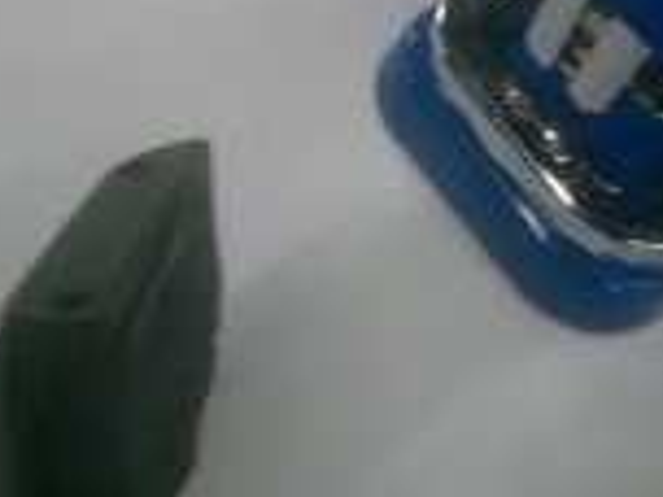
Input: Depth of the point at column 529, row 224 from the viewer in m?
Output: 0.130
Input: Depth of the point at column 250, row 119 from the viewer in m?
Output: 0.141
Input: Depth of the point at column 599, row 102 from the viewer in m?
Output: 0.117
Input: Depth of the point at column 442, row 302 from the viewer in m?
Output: 0.133
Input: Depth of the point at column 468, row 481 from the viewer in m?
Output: 0.122
